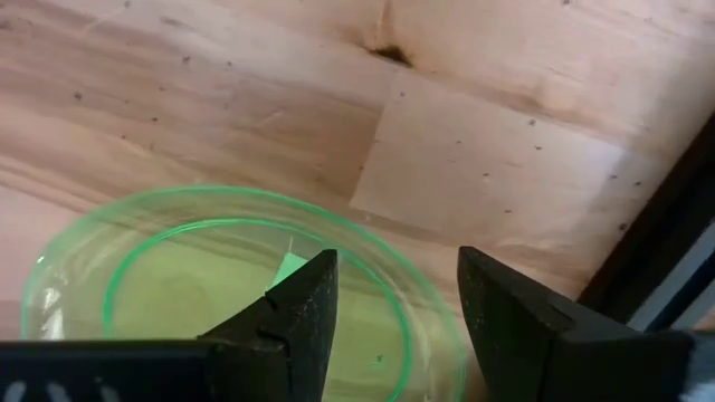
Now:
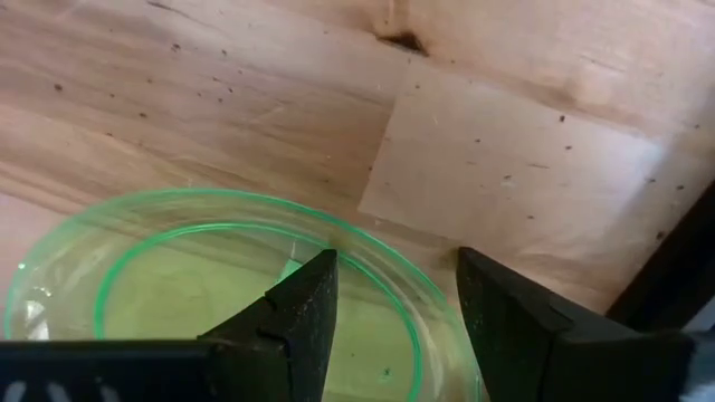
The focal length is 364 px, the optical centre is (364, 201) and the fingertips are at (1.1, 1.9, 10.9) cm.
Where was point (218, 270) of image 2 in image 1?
[221, 264]
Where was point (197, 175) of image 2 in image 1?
[203, 174]
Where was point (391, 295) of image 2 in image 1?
[383, 285]
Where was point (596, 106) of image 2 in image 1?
[561, 112]
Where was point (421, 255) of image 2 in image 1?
[409, 248]
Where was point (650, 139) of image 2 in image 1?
[609, 140]
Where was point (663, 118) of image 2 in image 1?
[619, 122]
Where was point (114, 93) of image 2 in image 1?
[129, 99]
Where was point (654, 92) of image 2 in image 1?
[609, 99]
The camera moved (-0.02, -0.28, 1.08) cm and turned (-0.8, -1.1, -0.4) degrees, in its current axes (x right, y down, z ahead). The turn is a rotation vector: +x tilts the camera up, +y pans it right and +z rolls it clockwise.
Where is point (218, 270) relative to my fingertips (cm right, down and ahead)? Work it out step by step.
Match in image 1: (221, 264)
Lens distortion: small
Corrected for the turn = (221, 264) rotated by (0.8, 1.1, 0.4) degrees = (229, 257)
Parallax in y = 257 - 270 = -13 px
Pixels from centre = 257 - 201 = 56 px
Depth = (focal length · move down - pixels from centre · move ahead) / parallax = (364 · (-0.28) - 56 · 1.08) / (-13) = (-101.92 - 60.48) / (-13) = -162.4 / (-13) = 12.5 cm
Right of the camera = (x - centre x) · depth / focal length = (218 - 364) · 12.5 / 364 = -5.0 cm
Down from the camera = (y - centre y) · depth / focal length = (270 - 201) · 12.5 / 364 = 2.4 cm
From the fingertips = (right, down, depth) - fingertips = (-5.0, 2.4, 12.5) - (1.1, 1.9, 10.9) = (-6.1, 0.5, 1.6) cm
Between the fingers? no
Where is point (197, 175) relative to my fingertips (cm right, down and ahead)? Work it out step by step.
Match in image 1: (203, 174)
Lens distortion: small
Corrected for the turn = (203, 174) rotated by (0.8, 1.1, 0.4) degrees = (211, 168)
Parallax in x = 211 - 197 = 14 px
Pixels from centre = 211 - 364 = -153 px
Depth = (focal length · move right - pixels from centre · move ahead) / parallax = (364 · (-0.02) - (-153) · 1.08) / 14 = (-7.28 - (-165.24)) / 14 = 157.96 / 14 = 11.3 cm
Right of the camera = (x - centre x) · depth / focal length = (197 - 364) · 11.3 / 364 = -5.2 cm
Down from the camera = (y - centre y) · depth / focal length = (175 - 201) · 11.3 / 364 = -0.8 cm
From the fingertips = (right, down, depth) - fingertips = (-5.2, -0.8, 11.3) - (1.1, 1.9, 10.9) = (-6.3, -2.7, 0.4) cm
Between the fingers? no
